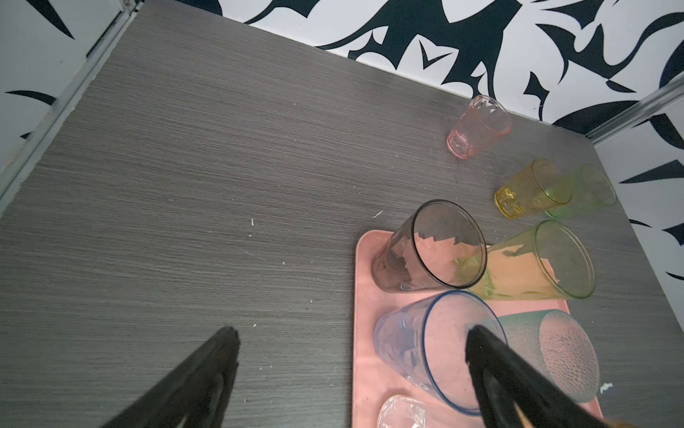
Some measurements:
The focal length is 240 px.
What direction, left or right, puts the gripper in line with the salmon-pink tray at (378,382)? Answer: Right.
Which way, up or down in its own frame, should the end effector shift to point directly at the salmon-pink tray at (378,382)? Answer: Down.
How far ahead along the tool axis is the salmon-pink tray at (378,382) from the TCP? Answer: 10.7 cm.
